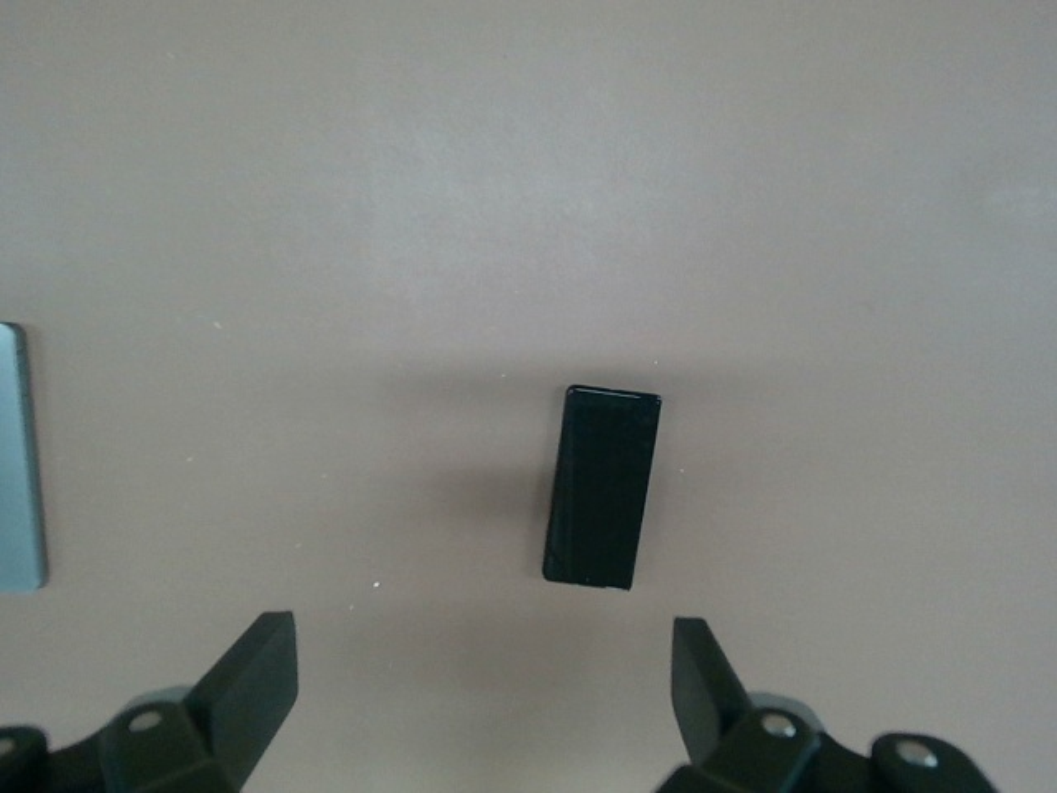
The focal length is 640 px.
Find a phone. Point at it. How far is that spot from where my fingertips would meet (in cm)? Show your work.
Where the fingertips would meet: pixel (490, 631), depth ≈ 16.4 cm
Phone: pixel (606, 441), depth ≈ 48.1 cm
Ahead = object depth − fingertip depth = 48.1 − 16.4 = 31.7 cm
Right of the fingertips ≈ 6.6 cm
Down from the fingertips ≈ -2.8 cm
Straight-line distance = √(ahead² + right² + down²) = √(31.7² + 6.6² + (-2.8)²) = 32.5 cm
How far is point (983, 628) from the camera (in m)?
0.529
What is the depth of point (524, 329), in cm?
47.6
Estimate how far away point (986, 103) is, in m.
0.450
